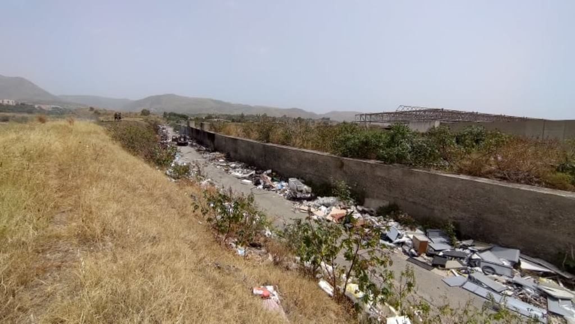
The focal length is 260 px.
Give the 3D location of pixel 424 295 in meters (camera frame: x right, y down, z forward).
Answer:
(1.90, 1.84, 3.63)

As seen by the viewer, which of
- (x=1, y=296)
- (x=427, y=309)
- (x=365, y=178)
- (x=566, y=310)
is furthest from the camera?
(x=365, y=178)

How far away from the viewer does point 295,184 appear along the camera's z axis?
26.8 ft

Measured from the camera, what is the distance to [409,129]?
680 centimetres

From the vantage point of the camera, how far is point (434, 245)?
4754 millimetres

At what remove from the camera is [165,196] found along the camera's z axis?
5.26 metres

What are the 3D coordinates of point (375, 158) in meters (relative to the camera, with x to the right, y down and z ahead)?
(2.35, -0.09, 7.02)

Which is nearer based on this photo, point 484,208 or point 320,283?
point 320,283

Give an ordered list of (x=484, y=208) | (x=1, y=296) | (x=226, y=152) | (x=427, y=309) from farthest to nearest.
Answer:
(x=226, y=152) → (x=484, y=208) → (x=427, y=309) → (x=1, y=296)

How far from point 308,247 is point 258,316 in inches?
50.8

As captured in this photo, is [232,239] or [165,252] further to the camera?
[232,239]

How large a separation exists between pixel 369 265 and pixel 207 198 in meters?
2.99

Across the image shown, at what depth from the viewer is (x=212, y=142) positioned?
18.3 metres

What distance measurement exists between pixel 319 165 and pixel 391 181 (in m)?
2.45

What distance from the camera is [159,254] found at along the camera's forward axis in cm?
248

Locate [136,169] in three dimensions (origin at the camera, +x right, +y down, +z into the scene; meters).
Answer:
(-3.67, 0.19, 6.39)

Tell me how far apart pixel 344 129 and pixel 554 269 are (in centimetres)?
584

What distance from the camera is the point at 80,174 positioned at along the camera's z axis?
457 centimetres

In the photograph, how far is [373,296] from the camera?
2742mm

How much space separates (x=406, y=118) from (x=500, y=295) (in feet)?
55.0

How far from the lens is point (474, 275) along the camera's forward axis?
13.0 ft

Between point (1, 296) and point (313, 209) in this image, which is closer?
point (1, 296)

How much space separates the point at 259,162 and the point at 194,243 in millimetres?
8234
